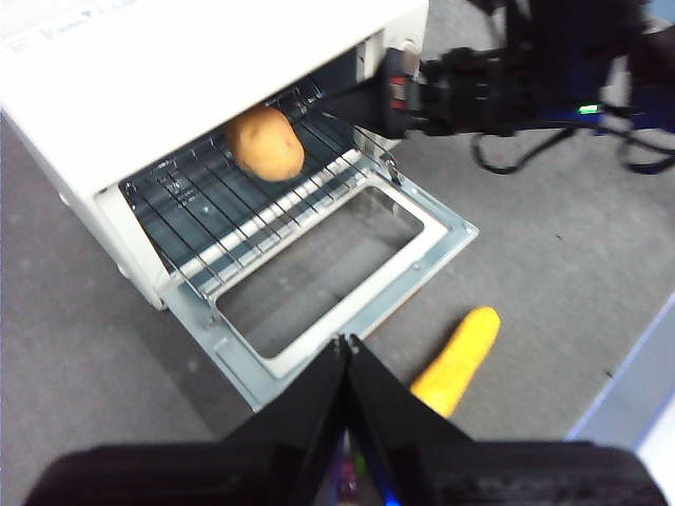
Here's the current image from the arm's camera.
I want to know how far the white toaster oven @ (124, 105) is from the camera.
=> 14.8 inches.
